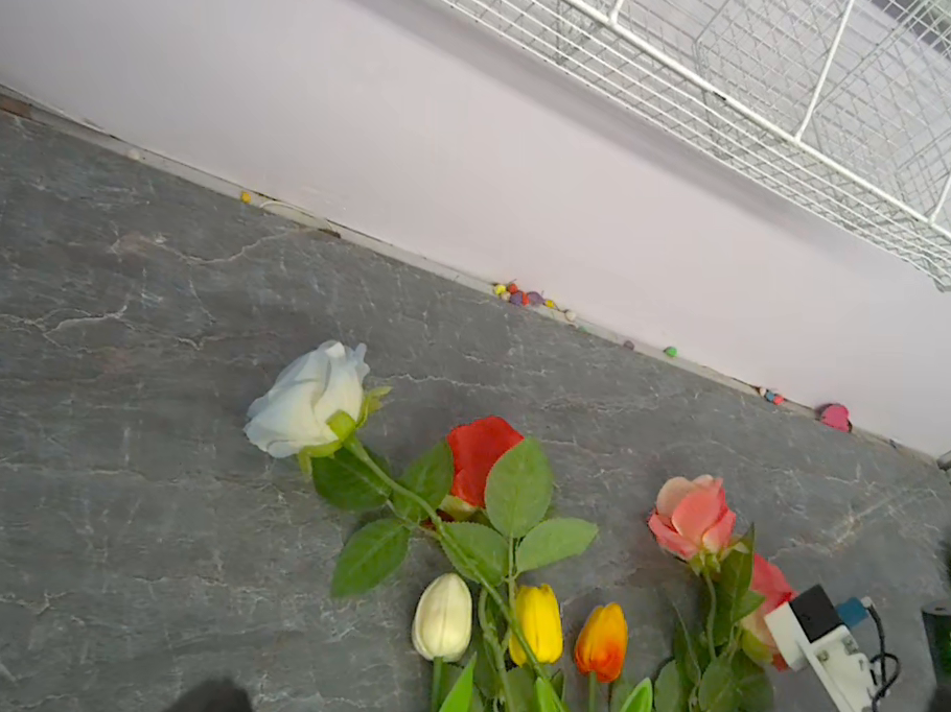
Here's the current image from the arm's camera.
Query: Camera-wise, the orange tulip seen at (606, 636) or the pinkish-red bloom seen at (690, 519), which is closer?
Result: orange tulip
Query: What does the pinkish-red bloom seen at (690, 519) measure across? Give it in centimetres. No need to be exact.
Result: 7
Query: What depth would a depth sensor at the camera report for the red rose seen at (481, 441)? Give it in centimetres. No need to be exact.
Result: 47
Query: Give the 3D distance separating the pinkish-red bloom seen at (690, 519) and the red rose seen at (481, 441). Give it in centimetres. No need to be exact.
Result: 18
